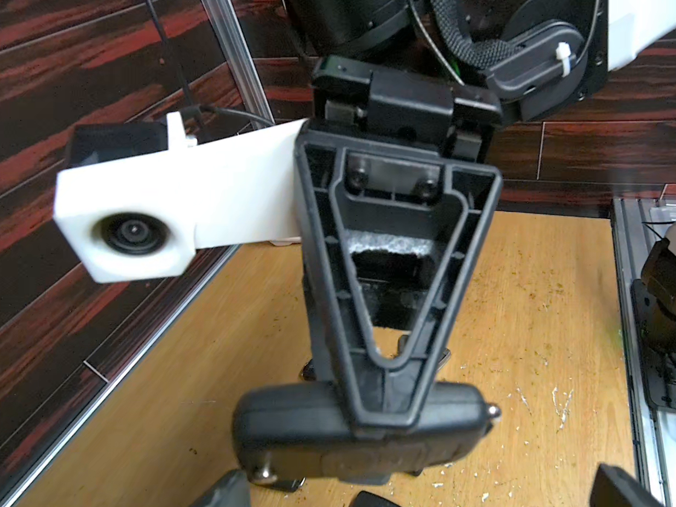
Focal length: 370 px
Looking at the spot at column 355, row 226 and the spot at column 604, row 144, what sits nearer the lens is the spot at column 355, row 226.
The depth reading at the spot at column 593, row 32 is 16.0 cm.
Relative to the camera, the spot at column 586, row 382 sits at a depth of 40.3 cm.
